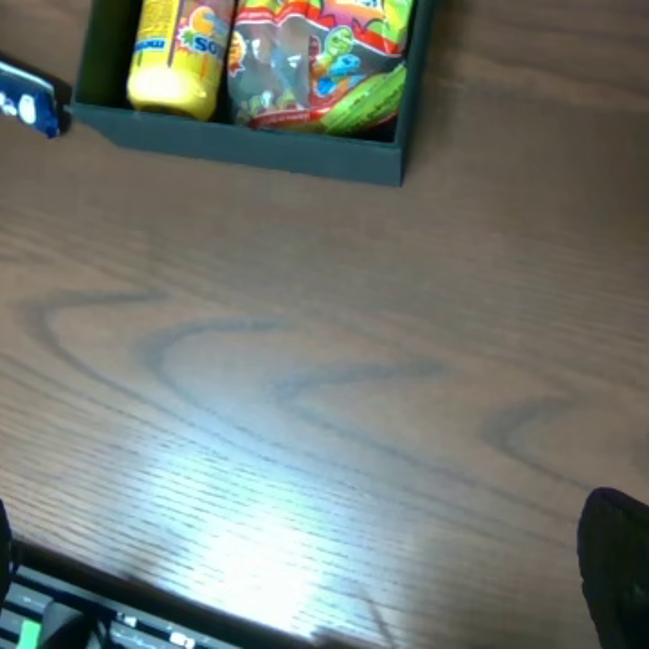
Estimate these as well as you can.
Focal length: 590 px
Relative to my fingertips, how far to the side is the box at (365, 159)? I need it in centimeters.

Right: 5 cm.

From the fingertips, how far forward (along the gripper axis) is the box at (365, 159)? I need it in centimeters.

28 cm.

